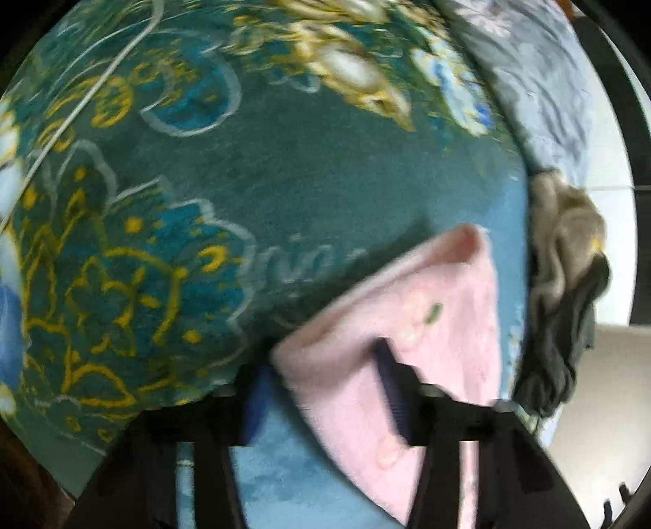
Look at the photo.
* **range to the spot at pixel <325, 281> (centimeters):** 13.7
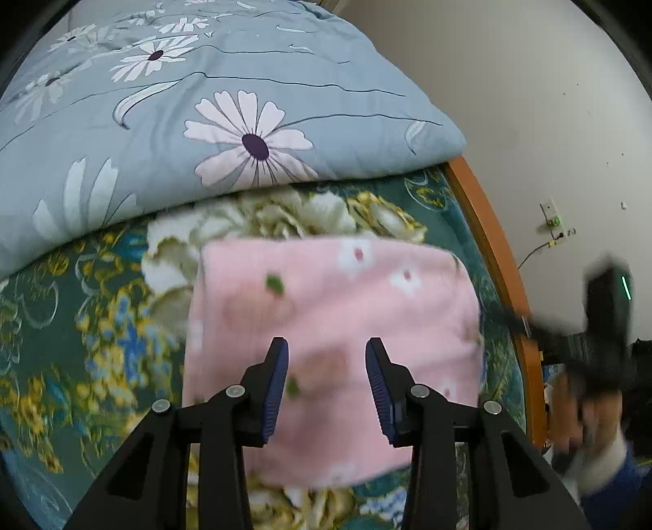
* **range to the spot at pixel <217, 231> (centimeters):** 23.2
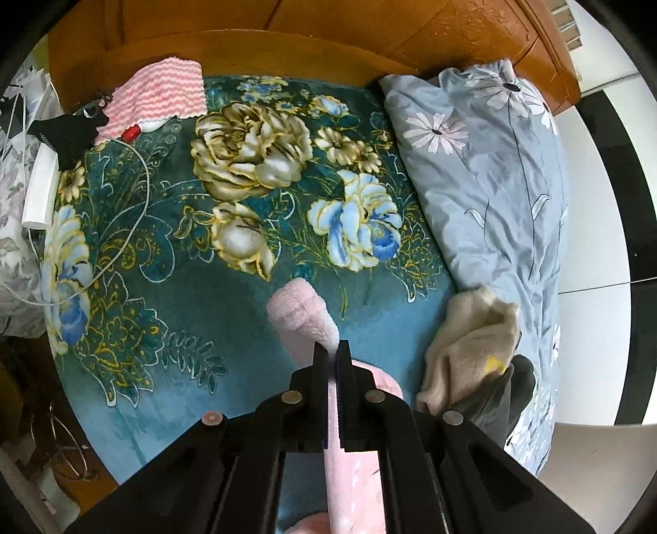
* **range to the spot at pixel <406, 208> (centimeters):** 48.4
